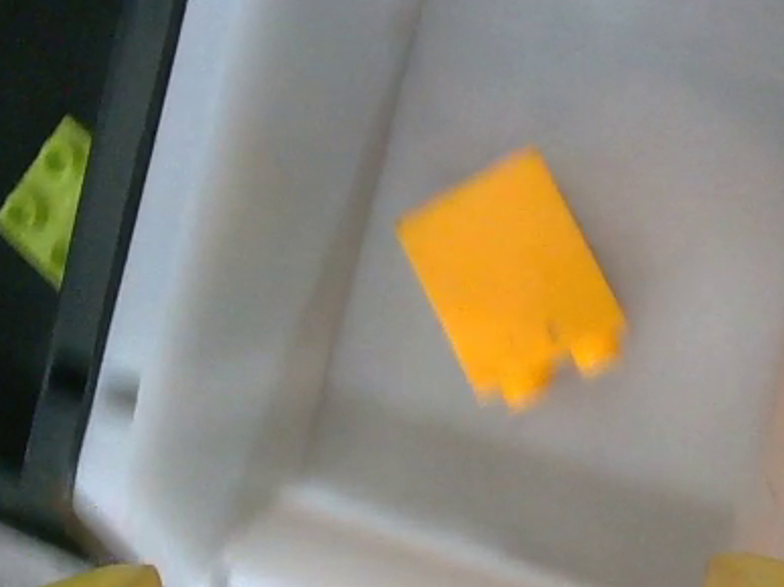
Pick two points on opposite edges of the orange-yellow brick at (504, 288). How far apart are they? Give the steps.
True size ~ 3.2 cm
Edges: (441, 322), (588, 245)
Apparent size = sqrt((588 - 441)**2 + (322 - 245)**2) = 166 px
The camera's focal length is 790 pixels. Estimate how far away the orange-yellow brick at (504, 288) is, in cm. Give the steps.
Distance = focal length * true size / apparent size = 790 * 3.2 / 166 = 15.2 cm
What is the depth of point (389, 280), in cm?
19.1
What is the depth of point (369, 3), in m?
0.156
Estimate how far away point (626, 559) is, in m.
0.178
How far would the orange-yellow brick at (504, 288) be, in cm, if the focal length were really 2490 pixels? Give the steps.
Distance = focal length * true size / apparent size = 2490 * 3.2 / 166 = 48.0 cm
